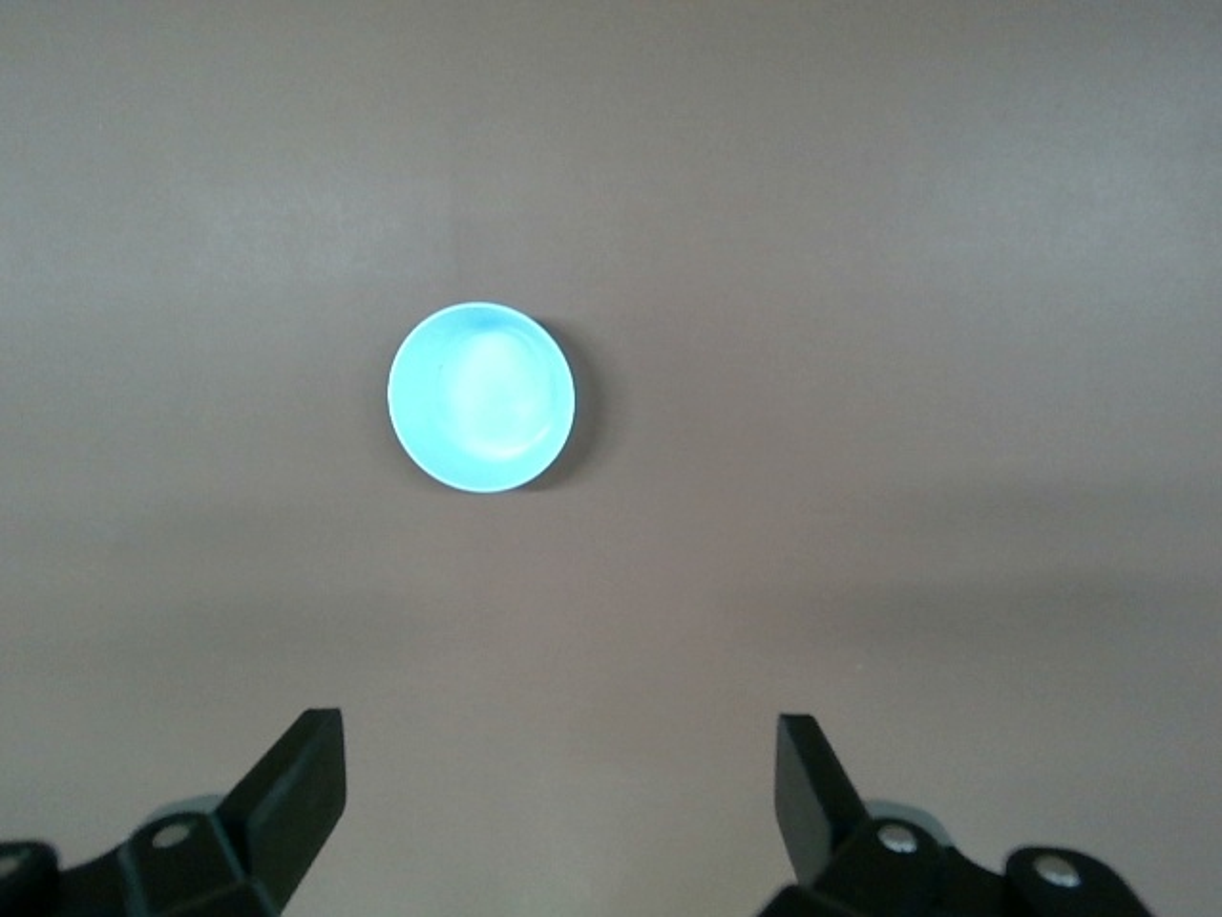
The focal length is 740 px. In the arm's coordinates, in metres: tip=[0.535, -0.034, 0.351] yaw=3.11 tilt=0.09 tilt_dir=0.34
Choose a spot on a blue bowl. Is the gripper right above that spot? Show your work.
Blue bowl: pixel (482, 400)
Spot straight below the gripper: (639, 471)
Error right in the picture ≈ -0.109 m
Error up in the picture ≈ 0.050 m
Picture right, in the arm's axes = (cos(yaw), sin(yaw)) = (cos(3.11), sin(3.11)) = (-1.000, 0.032)
Picture up, in the arm's axes = (-sin(yaw), cos(yaw)) = (-0.032, -1.000)
Move = error right × picture right + error up × picture up = -0.109 × (-1.000, 0.032) + 0.050 × (-0.032, -1.000) = (0.107, -0.053) m
Target = tip + move = (0.535, -0.034) + (0.107, -0.053) = (0.642, -0.087) m
Distance to move = √(0.107² + (-0.053)²) = 0.119 m
Lined up (within 0.02 m)? 0.119 ≥ 0.02, so no
